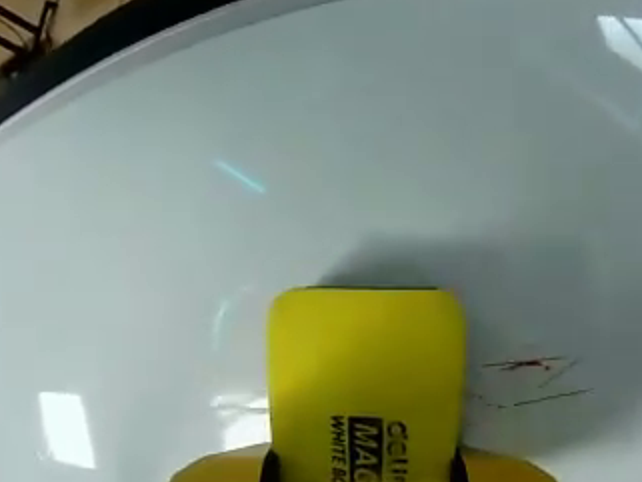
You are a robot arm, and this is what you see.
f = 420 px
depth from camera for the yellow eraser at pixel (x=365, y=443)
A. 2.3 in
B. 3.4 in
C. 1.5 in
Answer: B
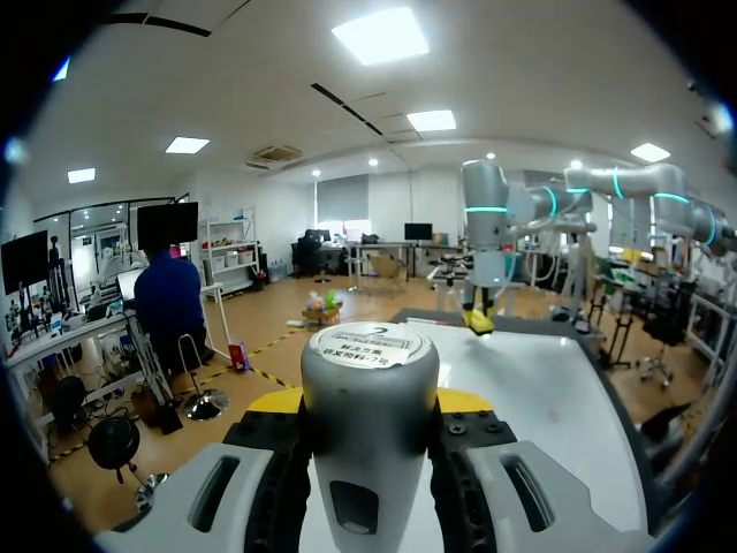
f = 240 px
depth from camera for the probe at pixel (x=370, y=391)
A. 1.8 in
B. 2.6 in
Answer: B
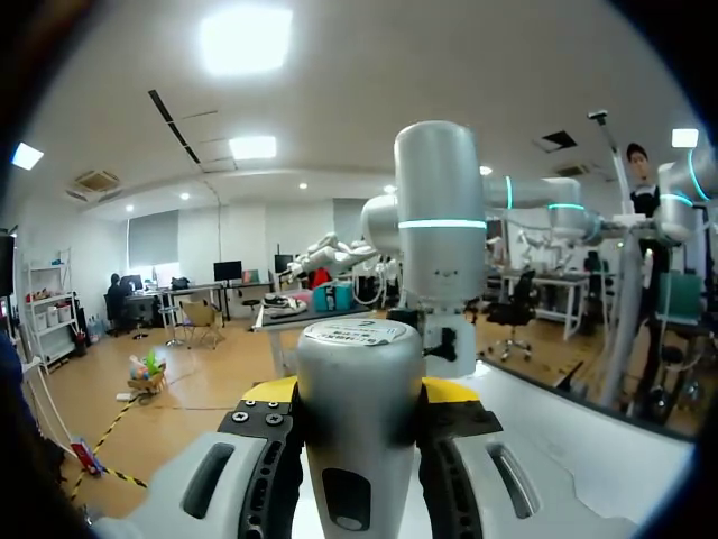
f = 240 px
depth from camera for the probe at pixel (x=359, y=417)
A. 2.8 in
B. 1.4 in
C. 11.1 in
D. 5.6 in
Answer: A
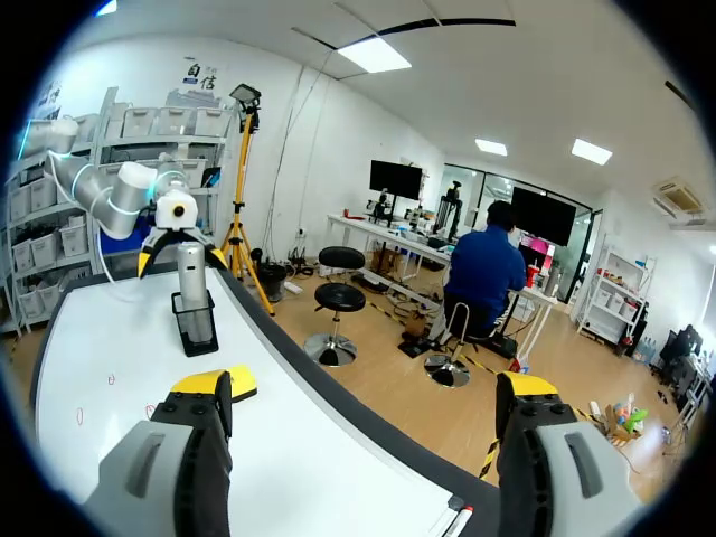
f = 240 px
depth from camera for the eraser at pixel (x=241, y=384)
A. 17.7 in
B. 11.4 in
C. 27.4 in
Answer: B
